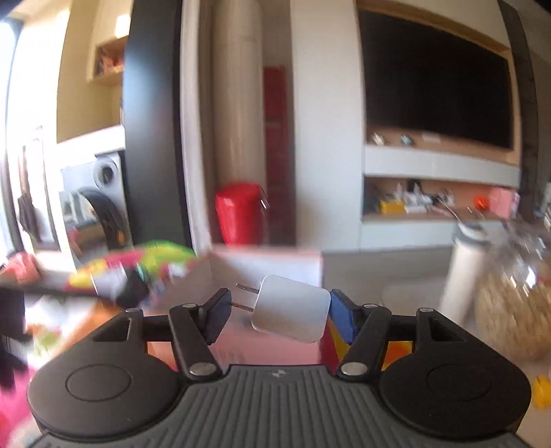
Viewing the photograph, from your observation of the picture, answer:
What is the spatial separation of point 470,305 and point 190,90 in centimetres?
134.8

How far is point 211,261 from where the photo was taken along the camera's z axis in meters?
0.432

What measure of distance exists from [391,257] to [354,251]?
0.281m

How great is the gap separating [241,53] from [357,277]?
1.528 meters

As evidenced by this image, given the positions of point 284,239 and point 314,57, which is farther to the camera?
point 284,239

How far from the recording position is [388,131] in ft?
5.403

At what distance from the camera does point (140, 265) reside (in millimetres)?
504

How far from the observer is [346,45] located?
4.374 ft

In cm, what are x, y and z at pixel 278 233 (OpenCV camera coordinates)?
(-0.3, 0.2, 195.5)

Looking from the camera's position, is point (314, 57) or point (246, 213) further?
point (314, 57)

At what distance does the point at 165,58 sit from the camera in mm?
990

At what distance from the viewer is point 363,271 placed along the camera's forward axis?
1599 mm

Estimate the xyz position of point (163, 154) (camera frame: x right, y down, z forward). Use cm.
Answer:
(-58.2, -39.7, 116.5)

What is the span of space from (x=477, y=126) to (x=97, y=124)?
122.84 inches

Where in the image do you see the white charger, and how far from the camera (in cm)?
[291, 314], 13.2 cm

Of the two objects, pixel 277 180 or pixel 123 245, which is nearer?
pixel 123 245

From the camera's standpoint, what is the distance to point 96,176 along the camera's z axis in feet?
3.827

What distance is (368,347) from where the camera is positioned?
6.6 centimetres
